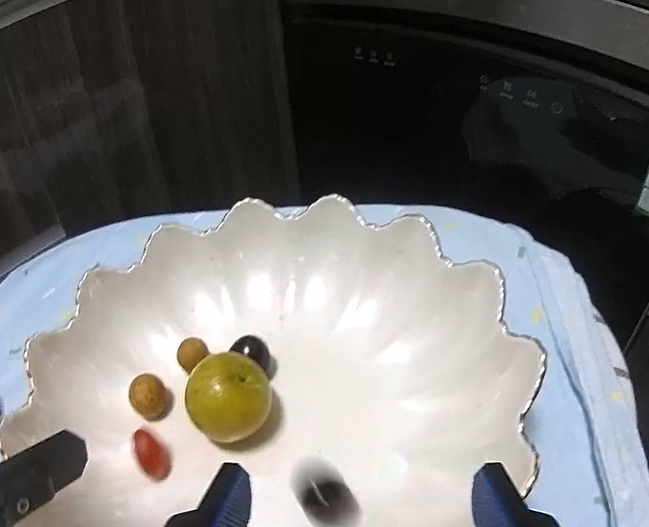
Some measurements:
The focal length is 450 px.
The range from the camera to the spot at pixel (451, 292) is 10 inches.
The range from the camera to the spot at pixel (69, 183) is 23 inches.
The spot at pixel (141, 437) is at a depth of 9 inches.
In the comparison between the spot at pixel (425, 238) and the spot at pixel (211, 403), the closer to the camera is the spot at pixel (211, 403).
The camera sees the spot at pixel (99, 326) at a depth of 11 inches.
In this image, the depth of the spot at pixel (182, 364) is roughly 11 inches.
